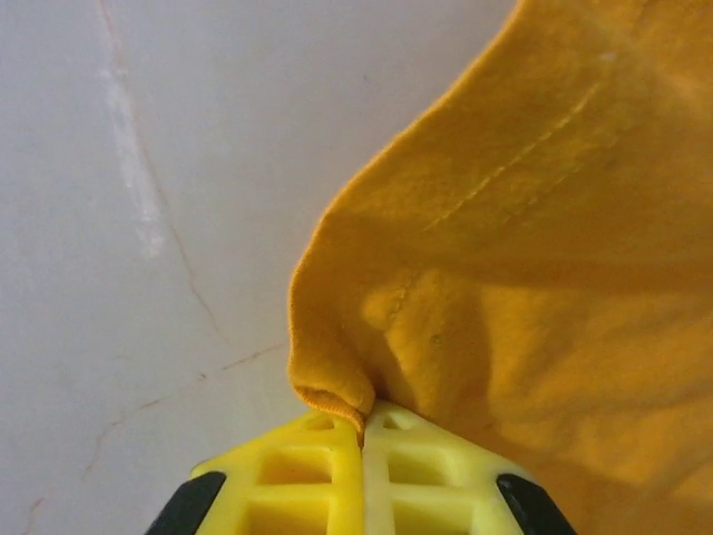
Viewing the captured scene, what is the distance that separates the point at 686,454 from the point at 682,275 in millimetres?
51

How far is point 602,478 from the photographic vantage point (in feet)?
0.349

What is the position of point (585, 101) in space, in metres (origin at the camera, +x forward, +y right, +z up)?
(0.067, 0.035, 0.025)

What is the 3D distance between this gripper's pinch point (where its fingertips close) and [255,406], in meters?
0.023

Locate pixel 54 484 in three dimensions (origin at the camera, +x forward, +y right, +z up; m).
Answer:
(0.100, -0.069, -0.050)

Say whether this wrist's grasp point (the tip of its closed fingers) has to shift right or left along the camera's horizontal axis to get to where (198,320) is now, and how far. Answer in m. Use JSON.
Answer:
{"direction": "left", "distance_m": 0.031}

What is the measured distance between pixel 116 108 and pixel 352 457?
6.4 cm

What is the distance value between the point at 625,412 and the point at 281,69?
0.102 m

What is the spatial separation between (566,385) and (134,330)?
89 millimetres

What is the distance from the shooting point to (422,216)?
74 mm

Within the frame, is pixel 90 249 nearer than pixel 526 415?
Yes

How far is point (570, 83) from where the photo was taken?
0.213 feet

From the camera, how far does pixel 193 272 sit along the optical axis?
7.7cm

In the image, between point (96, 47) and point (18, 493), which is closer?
point (96, 47)

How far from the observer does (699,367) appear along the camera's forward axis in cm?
9.5

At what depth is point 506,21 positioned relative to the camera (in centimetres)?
6.2

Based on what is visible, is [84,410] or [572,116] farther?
[84,410]

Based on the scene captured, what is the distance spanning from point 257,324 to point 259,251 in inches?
0.61

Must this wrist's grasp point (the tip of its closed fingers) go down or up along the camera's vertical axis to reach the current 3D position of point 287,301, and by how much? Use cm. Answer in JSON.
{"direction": "up", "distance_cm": 2.7}

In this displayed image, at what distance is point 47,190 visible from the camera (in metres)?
0.069

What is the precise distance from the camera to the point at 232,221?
7.3cm

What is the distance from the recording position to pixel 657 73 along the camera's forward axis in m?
0.065

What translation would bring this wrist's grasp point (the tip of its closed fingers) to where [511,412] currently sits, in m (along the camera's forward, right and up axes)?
(0.001, 0.033, 0.002)

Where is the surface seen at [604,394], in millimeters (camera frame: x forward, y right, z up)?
(96, 55, -28)
